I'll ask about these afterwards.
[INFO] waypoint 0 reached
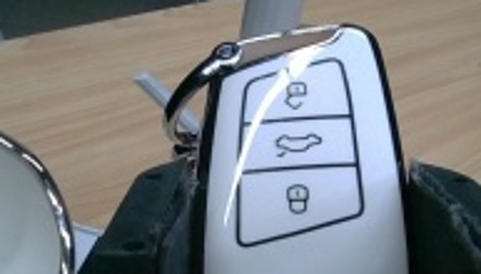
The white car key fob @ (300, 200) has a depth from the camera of 0.105 m.
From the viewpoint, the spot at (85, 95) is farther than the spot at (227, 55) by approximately 0.245 m.
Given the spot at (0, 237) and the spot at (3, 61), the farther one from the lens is the spot at (3, 61).
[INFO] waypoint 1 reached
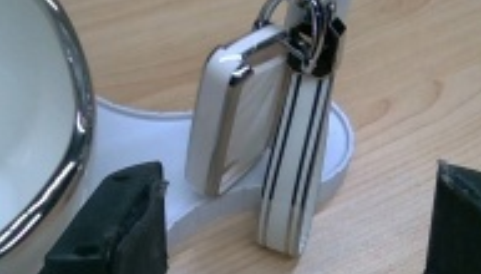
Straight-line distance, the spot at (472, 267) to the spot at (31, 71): 0.151 m.
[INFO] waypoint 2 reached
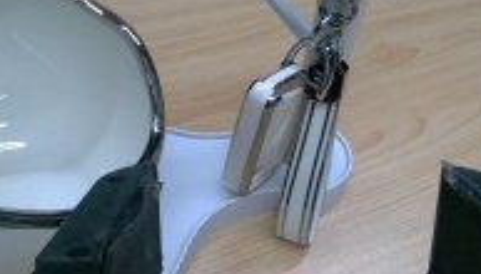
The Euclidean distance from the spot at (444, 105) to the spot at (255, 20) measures 0.145 m.
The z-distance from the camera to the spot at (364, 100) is 0.348 m.
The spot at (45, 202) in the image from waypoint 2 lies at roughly 0.246 m from the camera.
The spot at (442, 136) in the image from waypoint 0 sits 0.407 m from the camera.
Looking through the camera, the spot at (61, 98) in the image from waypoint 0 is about 0.376 m away.
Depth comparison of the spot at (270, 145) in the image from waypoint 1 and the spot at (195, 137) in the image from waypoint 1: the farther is the spot at (270, 145) in the image from waypoint 1.
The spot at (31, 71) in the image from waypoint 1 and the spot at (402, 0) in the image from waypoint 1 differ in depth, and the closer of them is the spot at (31, 71) in the image from waypoint 1.
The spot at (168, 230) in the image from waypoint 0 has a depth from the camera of 0.082 m.
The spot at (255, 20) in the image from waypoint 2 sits 0.399 m from the camera.
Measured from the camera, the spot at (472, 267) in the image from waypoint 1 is 0.086 m away.
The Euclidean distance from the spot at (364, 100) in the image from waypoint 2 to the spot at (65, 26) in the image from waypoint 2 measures 0.193 m.
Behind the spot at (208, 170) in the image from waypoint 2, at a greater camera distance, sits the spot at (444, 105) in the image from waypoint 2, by 0.079 m.
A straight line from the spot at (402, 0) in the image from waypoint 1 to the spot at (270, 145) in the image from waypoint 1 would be 0.163 m long.
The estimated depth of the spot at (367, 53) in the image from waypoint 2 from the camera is 0.385 m.
